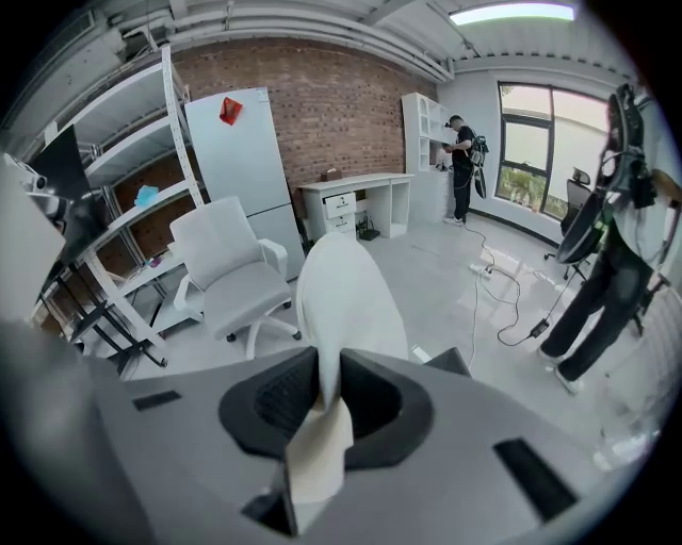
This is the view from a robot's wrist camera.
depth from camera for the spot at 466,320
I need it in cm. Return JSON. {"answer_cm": 84.7}
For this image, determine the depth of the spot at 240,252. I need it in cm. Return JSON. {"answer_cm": 94.2}
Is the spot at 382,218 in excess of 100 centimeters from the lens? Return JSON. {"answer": true}
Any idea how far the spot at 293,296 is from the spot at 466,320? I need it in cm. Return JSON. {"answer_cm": 127.6}
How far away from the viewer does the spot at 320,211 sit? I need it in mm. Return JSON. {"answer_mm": 1373}
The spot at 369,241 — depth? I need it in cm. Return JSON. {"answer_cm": 188.3}
